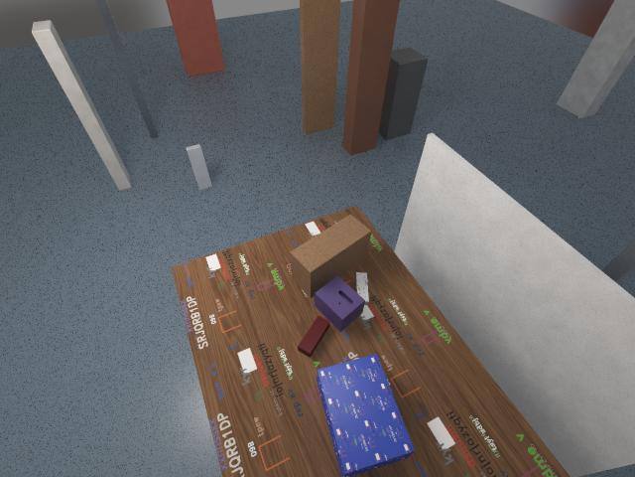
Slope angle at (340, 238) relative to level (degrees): 0°
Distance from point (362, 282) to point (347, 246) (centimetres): 12.7 centimeters
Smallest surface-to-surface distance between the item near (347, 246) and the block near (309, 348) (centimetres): 7.1 centimeters
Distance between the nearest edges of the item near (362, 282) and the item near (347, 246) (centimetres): 2.6 centimeters
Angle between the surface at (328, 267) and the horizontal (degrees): 90°
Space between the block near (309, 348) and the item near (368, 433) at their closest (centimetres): 6.2 centimeters
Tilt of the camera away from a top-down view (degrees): 41°
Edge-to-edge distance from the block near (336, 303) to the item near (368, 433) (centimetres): 10.9 centimeters
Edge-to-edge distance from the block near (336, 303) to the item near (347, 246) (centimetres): 2.3 centimeters
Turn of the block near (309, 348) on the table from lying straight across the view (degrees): 59°
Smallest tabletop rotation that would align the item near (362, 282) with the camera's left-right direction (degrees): 88°
